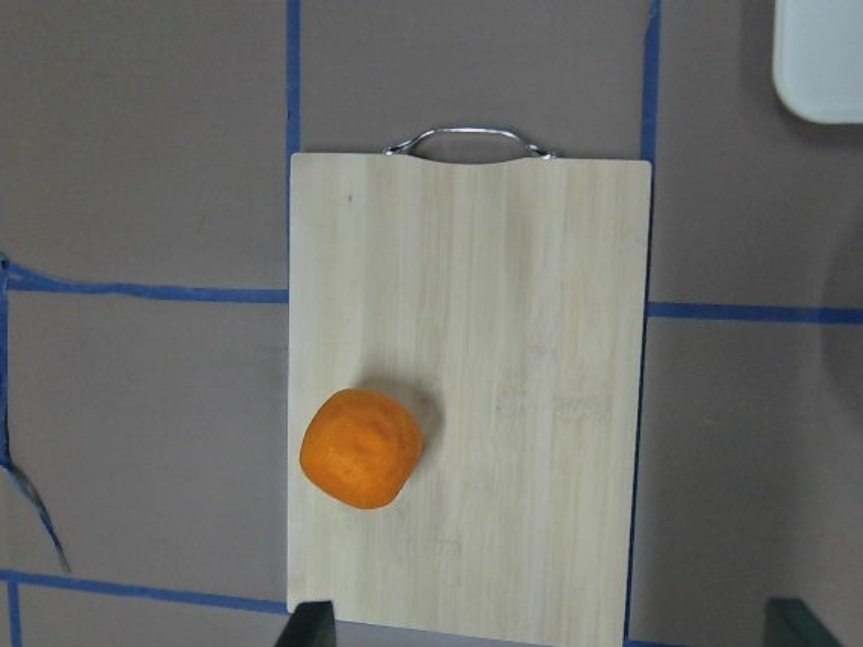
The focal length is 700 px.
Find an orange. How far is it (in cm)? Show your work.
Position in the image: (361, 440)
Opposite edges: (330, 495), (391, 399)
Span in pixels = sqrt((391 - 330)^2 + (495 - 399)^2) = 114 px
Actual span ≈ 7.0 cm
Distance = focal length * actual span / span in pixels = 700 * 7.0 / 114 = 43.0 cm
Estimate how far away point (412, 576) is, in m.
0.50
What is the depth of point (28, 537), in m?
0.55
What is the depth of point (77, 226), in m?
0.52
